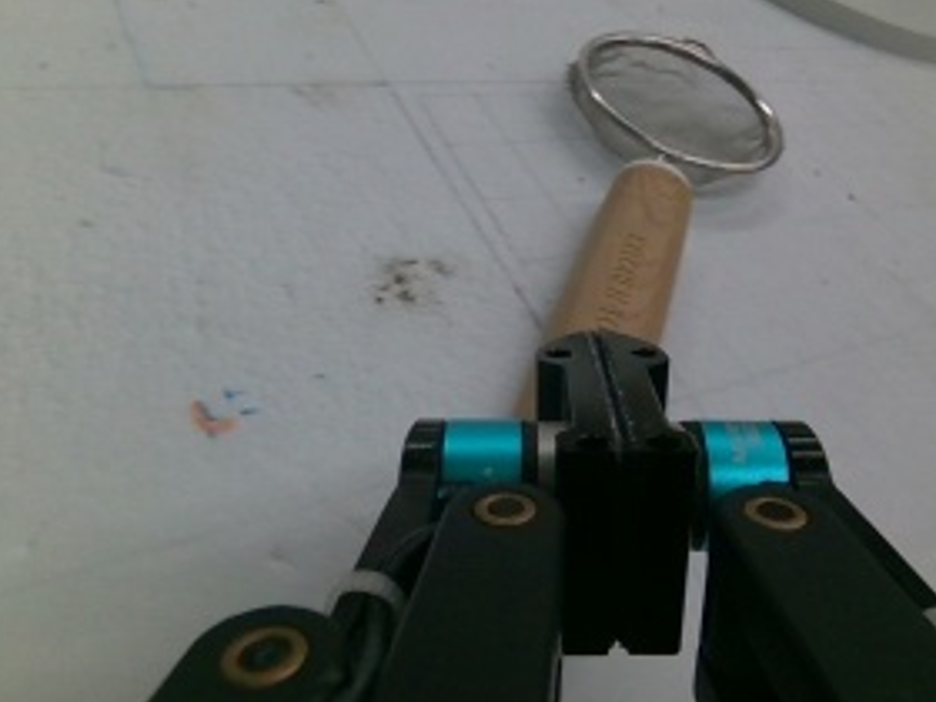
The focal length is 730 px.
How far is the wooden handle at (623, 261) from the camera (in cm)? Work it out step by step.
Real span ≈ 2.2 cm
Endpoints: (586, 245), (672, 282)
Span in the image = √((672 - 586)² + (282 - 245)²) = 94 px
Depth = focal length × real span / span in the image = 730 × 2.2 / 94 = 17.1 cm
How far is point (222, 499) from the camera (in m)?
0.12
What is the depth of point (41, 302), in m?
0.14
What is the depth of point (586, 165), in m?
0.22
